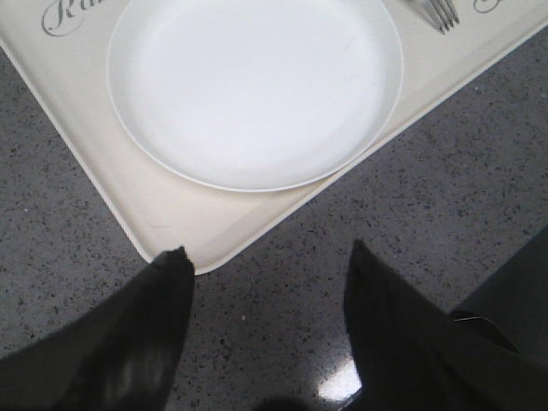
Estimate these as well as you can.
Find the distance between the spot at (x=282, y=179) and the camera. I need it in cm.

Somewhere near 27.6 cm.

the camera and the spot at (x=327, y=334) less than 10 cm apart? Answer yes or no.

No

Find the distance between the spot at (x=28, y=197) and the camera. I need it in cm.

It's roughly 27.7 cm from the lens.

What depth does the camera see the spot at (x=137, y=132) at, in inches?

About 10.9 in.

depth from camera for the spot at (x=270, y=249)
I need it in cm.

I'd estimate 26.7 cm.

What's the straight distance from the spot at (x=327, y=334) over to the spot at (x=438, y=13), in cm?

It comes to 23.1 cm.

